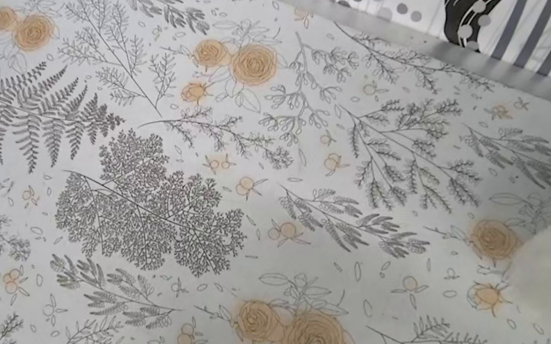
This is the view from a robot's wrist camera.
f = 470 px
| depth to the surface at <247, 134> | 383 millimetres. |
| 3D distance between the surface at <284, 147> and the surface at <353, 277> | 108 millimetres. |
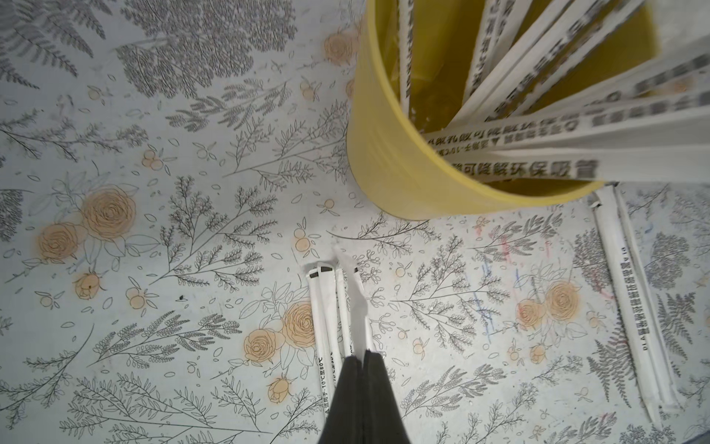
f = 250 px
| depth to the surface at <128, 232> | 206 millimetres. |
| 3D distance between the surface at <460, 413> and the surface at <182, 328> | 260 millimetres. |
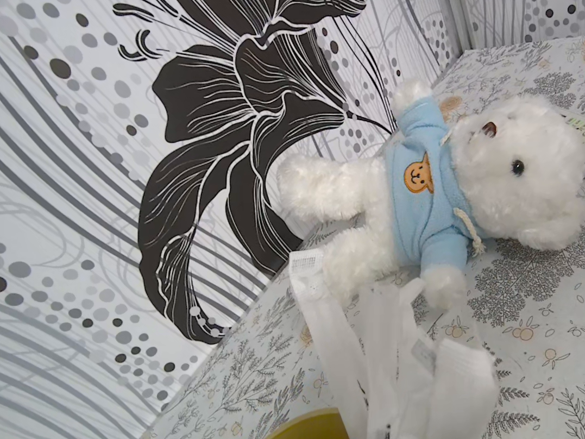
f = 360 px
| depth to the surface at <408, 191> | 343 millimetres. |
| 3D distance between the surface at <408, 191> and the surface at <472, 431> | 278 millimetres. |
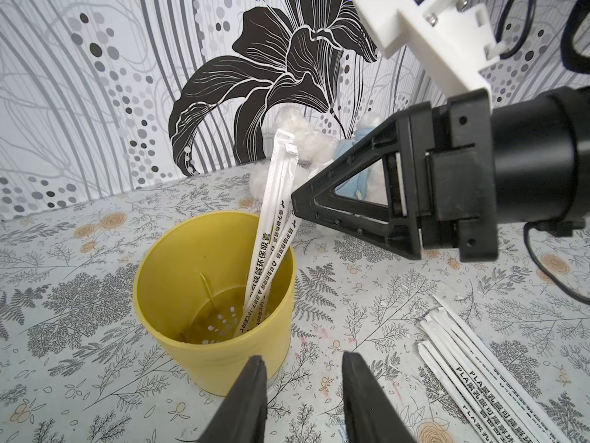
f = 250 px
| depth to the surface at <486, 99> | 94 millimetres. |
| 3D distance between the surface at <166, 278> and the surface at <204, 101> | 387 millimetres. |
